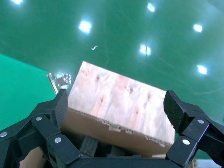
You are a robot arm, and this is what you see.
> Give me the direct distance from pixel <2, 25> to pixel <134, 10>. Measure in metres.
Around 0.536 metres.
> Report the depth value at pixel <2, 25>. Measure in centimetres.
Around 51.5 centimetres.
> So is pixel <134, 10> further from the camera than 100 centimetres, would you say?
No.
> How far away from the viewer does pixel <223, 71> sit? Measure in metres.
Around 0.703 metres.
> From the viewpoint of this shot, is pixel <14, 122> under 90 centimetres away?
Yes.
